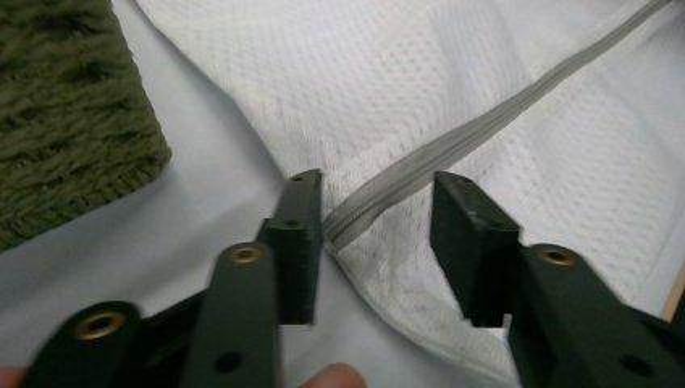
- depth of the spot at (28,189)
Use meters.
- 0.093 m
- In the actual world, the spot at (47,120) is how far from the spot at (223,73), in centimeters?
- 7.8 cm
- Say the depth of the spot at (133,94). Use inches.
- 3.7 in
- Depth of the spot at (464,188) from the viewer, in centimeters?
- 8.7 cm
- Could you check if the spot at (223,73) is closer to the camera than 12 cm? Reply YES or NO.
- NO
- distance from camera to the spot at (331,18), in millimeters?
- 182 mm
